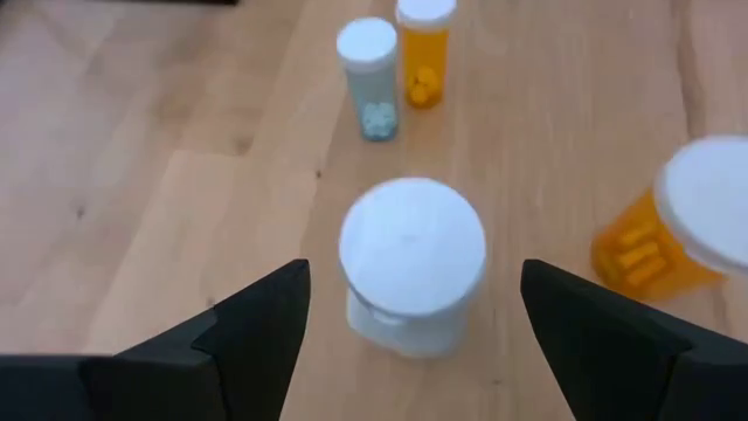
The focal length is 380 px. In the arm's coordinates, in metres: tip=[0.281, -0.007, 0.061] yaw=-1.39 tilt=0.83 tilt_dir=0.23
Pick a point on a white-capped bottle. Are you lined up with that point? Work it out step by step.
White-capped bottle: at (411, 263)
Spot straight below the gripper: (411, 280)
Error right in the image ≈ 0.000 m
Error up in the image ≈ -0.001 m
Image right, in the arm's axes = (cos(yaw), sin(yaw)) = (cos(-1.39), sin(-1.39)) = (0.180, -0.984)
Image up, in the arm's axes = (-sin(yaw), cos(yaw)) = (0.984, 0.180)
Move = error right × image right + error up × image up = 0.000 × (0.180, -0.984) + (-0.001) × (0.984, 0.180) = (-0.001, 0.000) m
New position = tip + move = (0.281, -0.007) + (-0.001, 0.000) = (0.280, -0.007) m
Distance to move = √((-0.001)² + 0.000²) = 0.001 m
Lined up (within 0.02 m)? 0.001 < 0.02, so yes
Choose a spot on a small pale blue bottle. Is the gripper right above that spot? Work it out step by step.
Small pale blue bottle: at (368, 76)
Spot straight below the gripper: (411, 280)
Error right in the image ≈ -0.014 m
Error up in the image ≈ 0.094 m
Image right, in the arm's axes = (cos(yaw), sin(yaw)) = (cos(-1.39), sin(-1.39)) = (0.180, -0.984)
Image up, in the arm's axes = (-sin(yaw), cos(yaw)) = (0.984, 0.180)
Move = error right × image right + error up × image up = -0.014 × (0.180, -0.984) + 0.094 × (0.984, 0.180) = (0.090, 0.031) m
New position = tip + move = (0.281, -0.007) + (0.090, 0.031) = (0.371, 0.024) m
Distance to move = √(0.090² + 0.031²) = 0.095 m
Lined up (within 0.02 m)? 0.095 ≥ 0.02, so no
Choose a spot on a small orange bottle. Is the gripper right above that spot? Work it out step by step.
Small orange bottle: at (426, 47)
Spot straight below the gripper: (411, 280)
Error right in the image ≈ 0.012 m
Error up in the image ≈ 0.117 m
Image right, in the arm's axes = (cos(yaw), sin(yaw)) = (cos(-1.39), sin(-1.39)) = (0.180, -0.984)
Image up, in the arm's axes = (-sin(yaw), cos(yaw)) = (0.984, 0.180)
Move = error right × image right + error up × image up = 0.012 × (0.180, -0.984) + 0.117 × (0.984, 0.180) = (0.117, 0.009) m
New position = tip + move = (0.281, -0.007) + (0.117, 0.009) = (0.398, 0.002) m
Distance to move = √(0.117² + 0.009²) = 0.117 m
Lined up (within 0.02 m)? 0.117 ≥ 0.02, so no
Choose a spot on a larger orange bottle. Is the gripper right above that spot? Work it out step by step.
Larger orange bottle: at (666, 239)
Spot straight below the gripper: (411, 280)
Error right in the image ≈ 0.084 m
Error up in the image ≈ 0.015 m
Image right, in the arm's axes = (cos(yaw), sin(yaw)) = (cos(-1.39), sin(-1.39)) = (0.180, -0.984)
Image up, in the arm's axes = (-sin(yaw), cos(yaw)) = (0.984, 0.180)
Move = error right × image right + error up × image up = 0.084 × (0.180, -0.984) + 0.015 × (0.984, 0.180) = (0.030, -0.080) m
New position = tip + move = (0.281, -0.007) + (0.030, -0.080) = (0.311, -0.087) m
Distance to move = √(0.030² + (-0.080)²) = 0.085 m
Lined up (within 0.02 m)? 0.085 ≥ 0.02, so no
